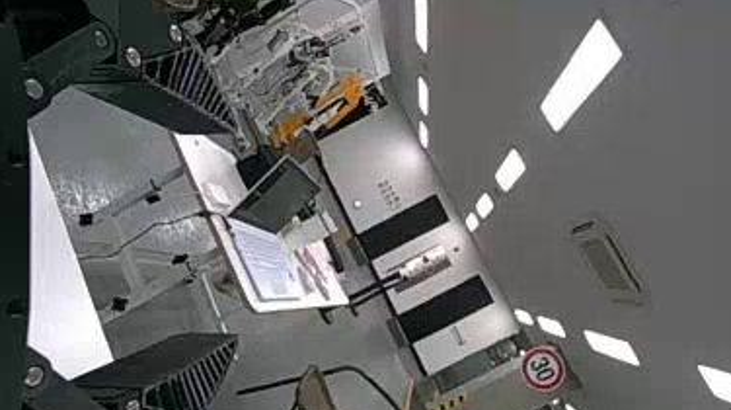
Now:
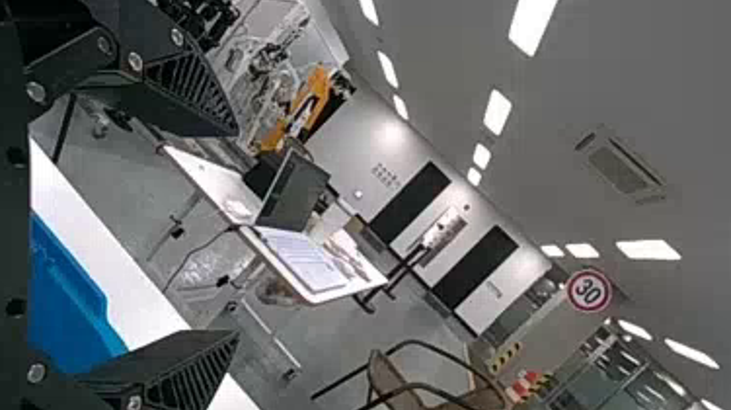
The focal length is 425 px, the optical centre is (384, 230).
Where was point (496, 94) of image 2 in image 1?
[513, 154]
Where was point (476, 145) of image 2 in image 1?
[483, 194]
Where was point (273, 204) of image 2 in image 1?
[254, 200]
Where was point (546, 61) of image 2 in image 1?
[570, 141]
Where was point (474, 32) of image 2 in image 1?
[511, 90]
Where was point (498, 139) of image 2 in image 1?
[504, 195]
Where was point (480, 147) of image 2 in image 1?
[486, 197]
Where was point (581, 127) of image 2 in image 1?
[581, 213]
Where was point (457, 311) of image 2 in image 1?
[414, 345]
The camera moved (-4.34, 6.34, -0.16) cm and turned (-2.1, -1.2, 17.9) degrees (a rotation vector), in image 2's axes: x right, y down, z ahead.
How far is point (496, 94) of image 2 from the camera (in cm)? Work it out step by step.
In image 1: (513, 154)
Lens distortion: small
With the camera's turn undone = (513, 154) rotated by (2.1, 1.2, -17.9) degrees = (491, 100)
Disparity in y = 100 - 94 = 6 px, too small to triangulate
Depth by eye ≈ 483.1 cm
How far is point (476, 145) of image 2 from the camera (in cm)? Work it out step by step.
In image 1: (483, 194)
Lens distortion: small
With the camera's turn undone = (483, 194) rotated by (2.1, 1.2, -17.9) degrees = (474, 148)
Disparity in y = 148 - 145 = 3 px, too small to triangulate
Depth by eye ≈ 703.5 cm
